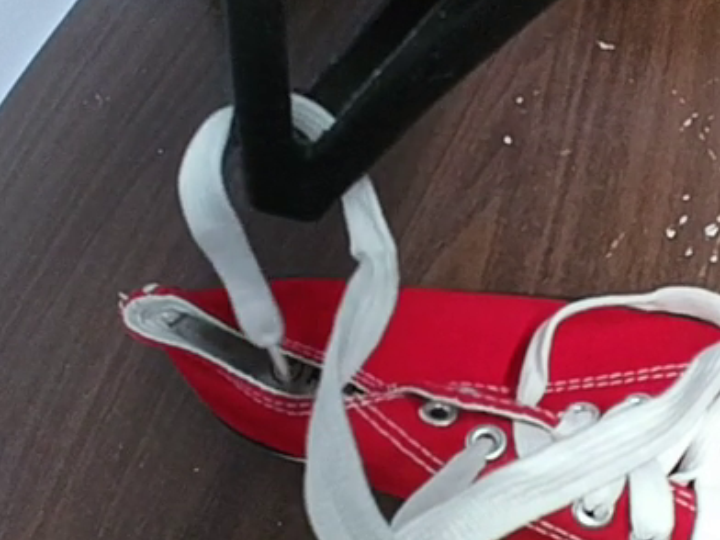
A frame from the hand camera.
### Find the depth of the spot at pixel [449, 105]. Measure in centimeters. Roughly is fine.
27 cm

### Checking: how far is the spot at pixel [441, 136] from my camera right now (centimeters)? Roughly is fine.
26 cm

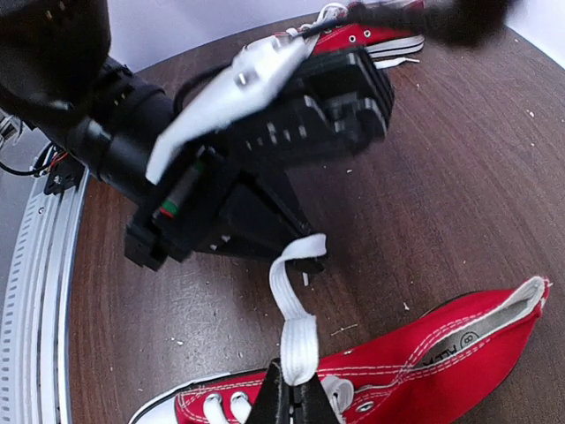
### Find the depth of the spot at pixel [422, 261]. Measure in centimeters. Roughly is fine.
20 cm

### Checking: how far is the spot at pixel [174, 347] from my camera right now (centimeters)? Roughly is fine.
19 cm

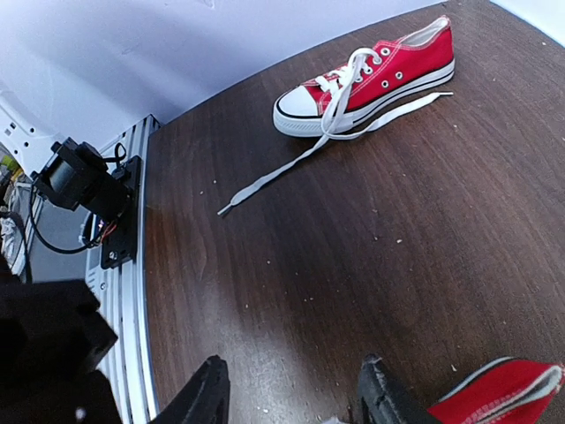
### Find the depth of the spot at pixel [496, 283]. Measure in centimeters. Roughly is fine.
20 cm

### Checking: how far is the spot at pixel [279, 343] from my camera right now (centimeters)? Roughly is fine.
25 cm

